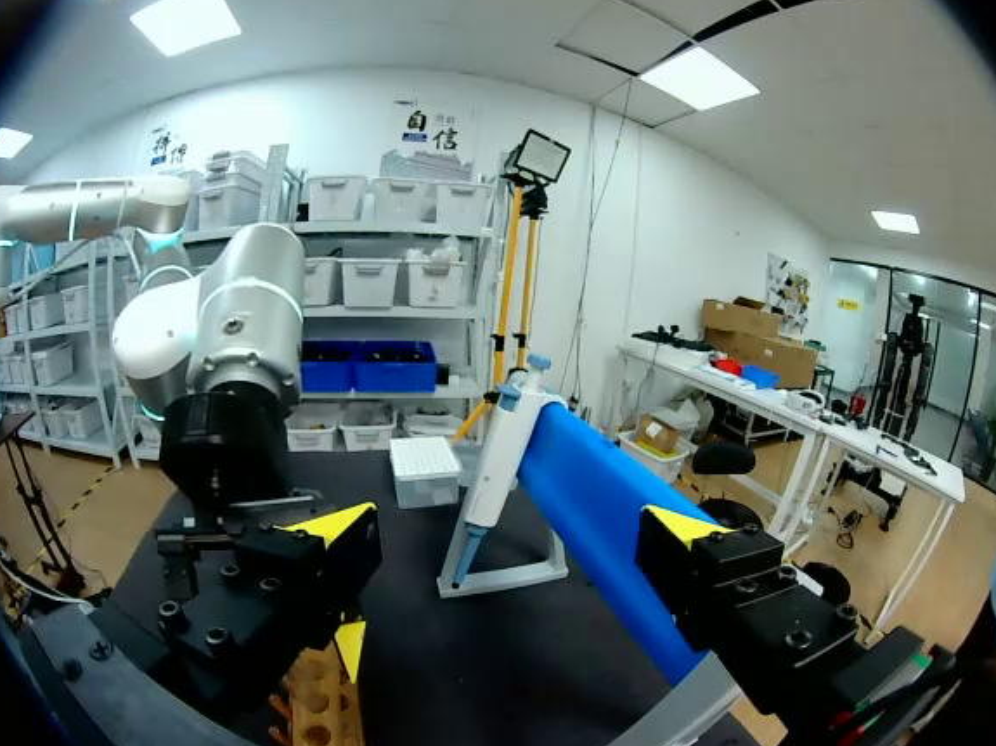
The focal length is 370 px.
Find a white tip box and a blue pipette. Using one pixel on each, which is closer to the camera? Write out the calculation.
White tip box: pixel (421, 468), depth ≈ 54.9 cm
Blue pipette: pixel (503, 454), depth ≈ 27.1 cm
Depths: 27.1 < 54.9
Closer: blue pipette
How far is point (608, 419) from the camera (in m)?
2.914
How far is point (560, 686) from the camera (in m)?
0.264
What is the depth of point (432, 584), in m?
0.395
